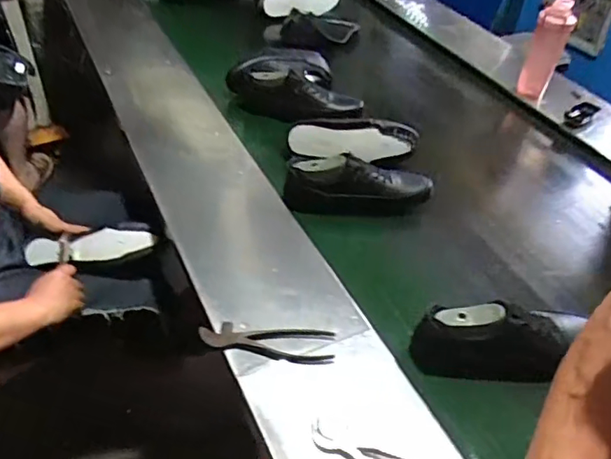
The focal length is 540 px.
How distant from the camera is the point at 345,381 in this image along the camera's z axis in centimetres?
75.0

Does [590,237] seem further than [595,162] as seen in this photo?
No

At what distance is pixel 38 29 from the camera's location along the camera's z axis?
2.270 metres

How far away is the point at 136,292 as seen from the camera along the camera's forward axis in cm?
110.6

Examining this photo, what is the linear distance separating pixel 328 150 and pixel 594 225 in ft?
1.926

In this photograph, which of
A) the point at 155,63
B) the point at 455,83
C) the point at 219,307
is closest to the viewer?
the point at 219,307

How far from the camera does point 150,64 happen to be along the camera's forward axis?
1.652m

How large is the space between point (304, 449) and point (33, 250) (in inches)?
28.59

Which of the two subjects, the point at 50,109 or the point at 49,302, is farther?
the point at 50,109

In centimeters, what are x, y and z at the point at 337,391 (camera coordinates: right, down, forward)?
(4.5, 22.5, 73.6)

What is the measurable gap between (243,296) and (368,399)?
9.80 inches

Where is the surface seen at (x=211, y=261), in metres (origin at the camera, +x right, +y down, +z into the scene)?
(-0.151, 0.054, 0.873)

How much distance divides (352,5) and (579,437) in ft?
5.099

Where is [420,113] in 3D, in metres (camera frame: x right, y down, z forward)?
(0.320, -0.316, 1.513)

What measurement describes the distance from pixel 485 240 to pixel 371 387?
41.2 cm

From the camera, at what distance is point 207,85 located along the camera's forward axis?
4.386ft

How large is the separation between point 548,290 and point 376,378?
1.322 feet

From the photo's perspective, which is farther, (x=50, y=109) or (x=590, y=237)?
(x=50, y=109)

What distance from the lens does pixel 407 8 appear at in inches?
82.32

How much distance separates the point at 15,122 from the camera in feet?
6.648

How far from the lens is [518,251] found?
39.88 inches

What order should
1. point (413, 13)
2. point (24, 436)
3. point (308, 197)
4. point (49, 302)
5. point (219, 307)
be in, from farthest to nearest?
point (413, 13) → point (24, 436) → point (308, 197) → point (49, 302) → point (219, 307)

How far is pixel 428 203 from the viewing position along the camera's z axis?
108.5cm
